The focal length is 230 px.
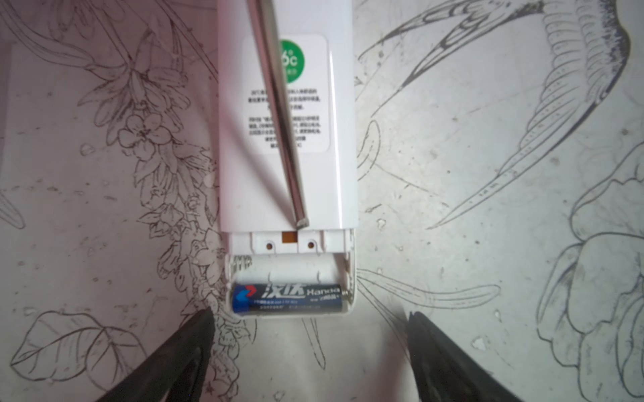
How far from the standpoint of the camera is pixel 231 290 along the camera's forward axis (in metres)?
0.099

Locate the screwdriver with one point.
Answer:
[279, 115]

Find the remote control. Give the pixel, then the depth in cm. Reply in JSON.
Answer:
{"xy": [251, 191], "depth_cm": 8.6}

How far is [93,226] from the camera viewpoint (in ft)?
0.333

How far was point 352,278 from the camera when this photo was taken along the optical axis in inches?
3.92

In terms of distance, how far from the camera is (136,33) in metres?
0.106

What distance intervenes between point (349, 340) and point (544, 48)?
0.152 metres

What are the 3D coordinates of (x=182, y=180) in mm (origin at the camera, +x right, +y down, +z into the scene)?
(-57, -7, 102)

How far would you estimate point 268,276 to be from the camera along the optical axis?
3.94 inches

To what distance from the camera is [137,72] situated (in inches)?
4.12

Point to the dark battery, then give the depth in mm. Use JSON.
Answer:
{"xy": [289, 297], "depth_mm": 90}

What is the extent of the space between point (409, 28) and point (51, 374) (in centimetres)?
21.6

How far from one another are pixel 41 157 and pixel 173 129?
0.203 ft

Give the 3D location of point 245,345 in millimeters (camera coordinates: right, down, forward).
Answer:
(-28, 61, 98)

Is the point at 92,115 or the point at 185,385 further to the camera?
the point at 92,115

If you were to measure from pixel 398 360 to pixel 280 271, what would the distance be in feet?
0.206

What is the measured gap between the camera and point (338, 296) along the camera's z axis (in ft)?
0.306

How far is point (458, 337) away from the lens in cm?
9.8
